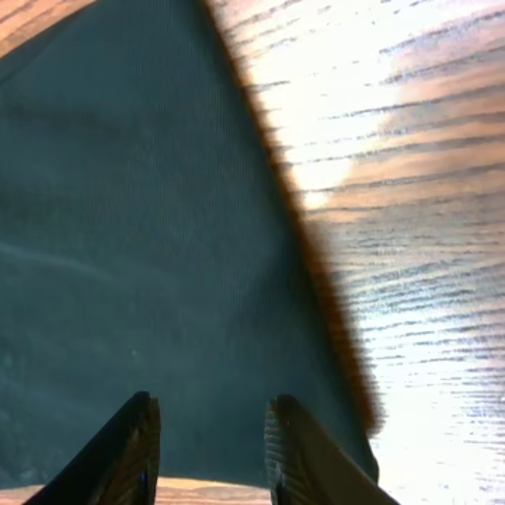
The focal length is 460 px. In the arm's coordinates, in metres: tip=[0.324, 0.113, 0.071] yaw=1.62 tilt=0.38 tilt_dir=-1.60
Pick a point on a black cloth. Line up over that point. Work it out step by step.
Black cloth: at (46, 281)
Going straight down, the gripper lands at: (291, 272)
Offset right in the picture ≈ -0.111 m
Offset up in the picture ≈ -0.026 m
Picture right, in the arm's axes = (cos(yaw), sin(yaw)) = (cos(1.62), sin(1.62)) = (-0.049, 0.999)
Picture up, in the arm's axes = (-sin(yaw), cos(yaw)) = (-0.999, -0.049)
Move = offset right * picture right + offset up * picture up = -0.111 * (-0.049, 0.999) + (-0.026) * (-0.999, -0.049) = (0.031, -0.110) m
Goal = tip + move = (0.324, 0.113) + (0.031, -0.110) = (0.355, 0.003) m
Length of the move = sqrt(0.031^2 + (-0.110)^2) = 0.114 m
Lined up to begin with (within 0.02 m)? 0.114 >= 0.02, so no
